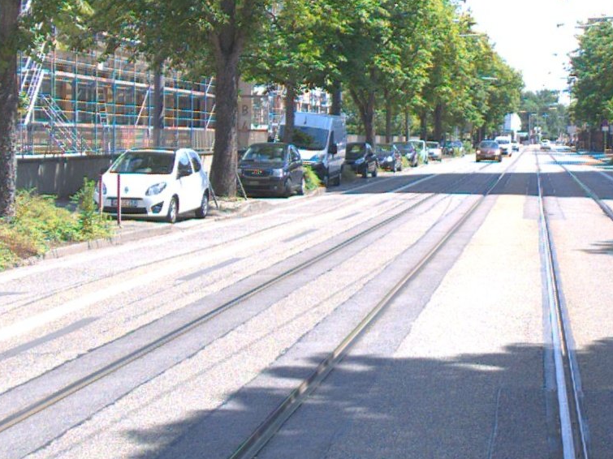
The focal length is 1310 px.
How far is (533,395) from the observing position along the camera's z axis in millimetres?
8004

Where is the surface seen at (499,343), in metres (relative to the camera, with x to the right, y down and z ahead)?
(1.46, 0.82, 9.97)

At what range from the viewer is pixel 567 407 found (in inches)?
303

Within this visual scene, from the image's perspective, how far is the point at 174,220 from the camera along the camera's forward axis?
26432 millimetres

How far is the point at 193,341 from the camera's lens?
10129 millimetres

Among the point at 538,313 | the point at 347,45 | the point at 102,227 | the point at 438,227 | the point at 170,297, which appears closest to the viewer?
the point at 538,313

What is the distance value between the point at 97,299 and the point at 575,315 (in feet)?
15.2

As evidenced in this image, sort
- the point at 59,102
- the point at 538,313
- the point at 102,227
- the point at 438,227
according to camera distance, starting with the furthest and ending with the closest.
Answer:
1. the point at 59,102
2. the point at 438,227
3. the point at 102,227
4. the point at 538,313

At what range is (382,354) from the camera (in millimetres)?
9405

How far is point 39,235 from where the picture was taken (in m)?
19.2

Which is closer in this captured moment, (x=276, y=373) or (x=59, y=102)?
(x=276, y=373)

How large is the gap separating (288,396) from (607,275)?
7.96 meters

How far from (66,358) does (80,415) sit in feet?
6.76

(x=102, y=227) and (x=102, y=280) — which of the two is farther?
(x=102, y=227)

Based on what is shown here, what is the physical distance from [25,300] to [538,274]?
581 cm

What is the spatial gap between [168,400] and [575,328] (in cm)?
420

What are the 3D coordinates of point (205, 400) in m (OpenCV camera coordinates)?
(-0.60, 0.96, 7.86)

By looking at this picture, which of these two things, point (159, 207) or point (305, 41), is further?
point (305, 41)

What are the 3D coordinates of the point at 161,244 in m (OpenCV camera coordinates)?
(-2.23, 0.22, 20.39)

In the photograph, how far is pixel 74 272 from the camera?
52.0 ft

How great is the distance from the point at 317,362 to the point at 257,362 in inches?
16.8

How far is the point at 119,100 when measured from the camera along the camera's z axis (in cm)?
7104

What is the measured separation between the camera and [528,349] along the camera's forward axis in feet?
32.1
